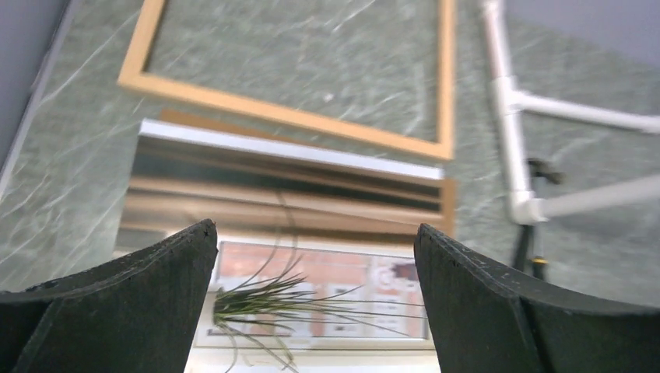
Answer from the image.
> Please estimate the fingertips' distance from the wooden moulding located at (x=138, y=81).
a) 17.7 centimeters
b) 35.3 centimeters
b)
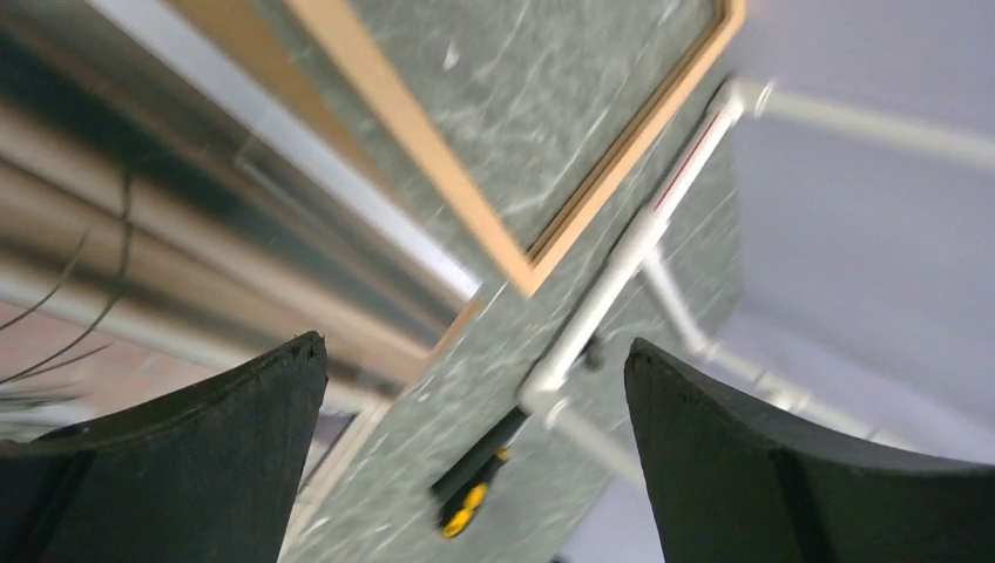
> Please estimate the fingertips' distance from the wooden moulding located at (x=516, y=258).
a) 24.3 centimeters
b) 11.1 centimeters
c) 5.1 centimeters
a)
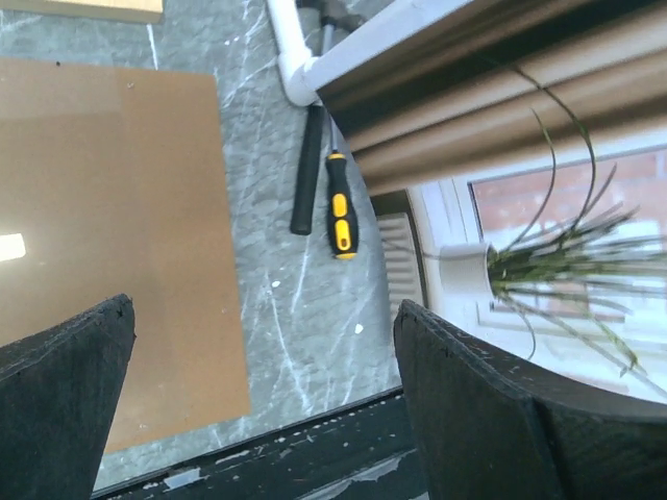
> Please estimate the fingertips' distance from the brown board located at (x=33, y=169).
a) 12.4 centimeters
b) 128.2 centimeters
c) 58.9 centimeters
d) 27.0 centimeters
d)
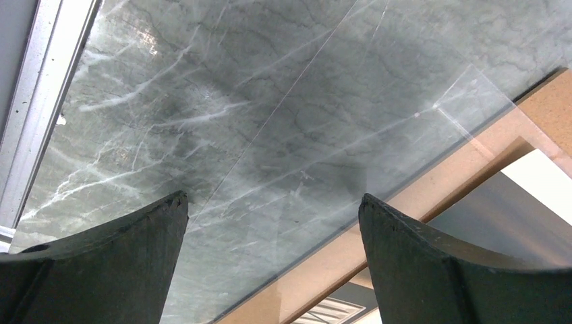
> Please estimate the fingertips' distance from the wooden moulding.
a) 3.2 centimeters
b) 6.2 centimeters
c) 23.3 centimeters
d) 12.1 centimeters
d)
